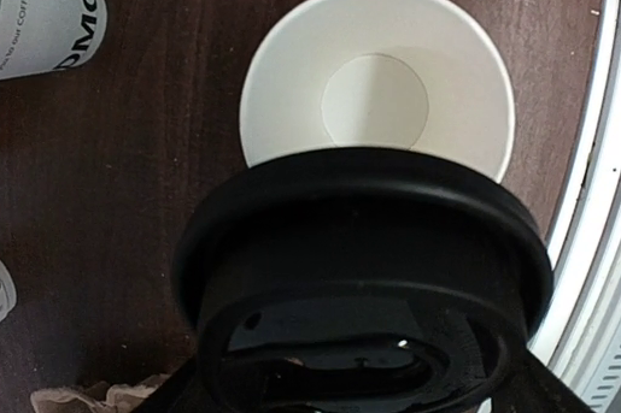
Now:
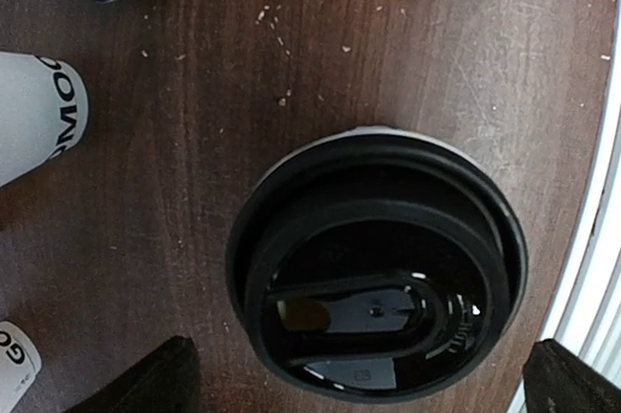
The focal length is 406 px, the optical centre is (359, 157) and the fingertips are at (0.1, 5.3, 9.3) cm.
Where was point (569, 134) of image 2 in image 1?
[560, 78]
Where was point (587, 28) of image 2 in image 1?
out of view
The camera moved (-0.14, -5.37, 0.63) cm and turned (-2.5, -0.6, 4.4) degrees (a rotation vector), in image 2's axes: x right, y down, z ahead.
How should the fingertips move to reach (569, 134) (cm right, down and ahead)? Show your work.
In image 1: (560, 78)
Lens distortion: too large to triangulate
Depth by eye ≈ 21.6 cm
Right of the camera ≈ 12.3 cm
Down from the camera ≈ -1.4 cm
From the fingertips = (right, down, depth) − fingertips = (12.3, -1.4, 21.6) − (0.1, 5.3, 9.3) = (12.2, -6.7, 12.3) cm
Between the fingers? no
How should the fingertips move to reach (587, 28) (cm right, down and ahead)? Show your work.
In image 1: out of view, so can't triangulate
Depth by eye ≈ 20.2 cm
Right of the camera ≈ 13.2 cm
Down from the camera ≈ -7.5 cm
From the fingertips = (right, down, depth) − fingertips = (13.2, -7.5, 20.2) − (0.1, 5.3, 9.3) = (13.1, -12.8, 10.9) cm
Between the fingers? no
